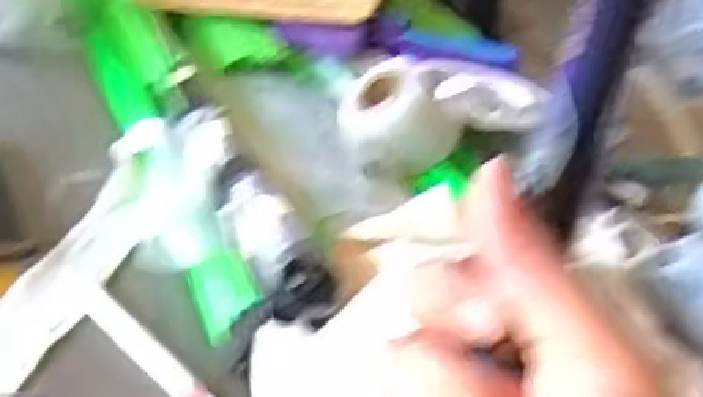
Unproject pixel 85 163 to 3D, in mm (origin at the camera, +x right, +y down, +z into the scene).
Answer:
(-165, -22, 677)

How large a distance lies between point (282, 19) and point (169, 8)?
0.304ft

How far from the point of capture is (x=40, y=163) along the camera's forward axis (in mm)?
665

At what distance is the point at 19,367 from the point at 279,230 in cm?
13.5

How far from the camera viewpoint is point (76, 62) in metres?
0.811

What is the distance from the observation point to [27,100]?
2.440 feet

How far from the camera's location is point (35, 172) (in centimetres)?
65.5

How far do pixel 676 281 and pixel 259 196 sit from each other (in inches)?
7.87

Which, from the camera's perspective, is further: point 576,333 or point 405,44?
point 405,44

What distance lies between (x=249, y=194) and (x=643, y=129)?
0.602 m

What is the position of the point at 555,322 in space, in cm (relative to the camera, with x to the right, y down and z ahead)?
(4.4, 2.7, 24.1)

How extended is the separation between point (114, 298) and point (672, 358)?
26.5cm

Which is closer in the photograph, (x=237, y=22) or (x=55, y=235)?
(x=55, y=235)

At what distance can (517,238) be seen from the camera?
0.247 m

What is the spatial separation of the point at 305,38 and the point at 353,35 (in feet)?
0.127

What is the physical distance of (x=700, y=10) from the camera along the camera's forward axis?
8.116 ft

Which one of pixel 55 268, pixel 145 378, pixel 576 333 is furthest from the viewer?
pixel 55 268

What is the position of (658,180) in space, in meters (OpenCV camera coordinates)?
(0.196, -0.012, 0.722)

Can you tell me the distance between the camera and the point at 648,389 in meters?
0.238

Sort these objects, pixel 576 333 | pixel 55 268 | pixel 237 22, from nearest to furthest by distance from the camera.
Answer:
pixel 576 333, pixel 55 268, pixel 237 22

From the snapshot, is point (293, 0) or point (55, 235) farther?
point (293, 0)

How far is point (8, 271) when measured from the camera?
55.8 cm

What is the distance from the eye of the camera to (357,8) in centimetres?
84.2
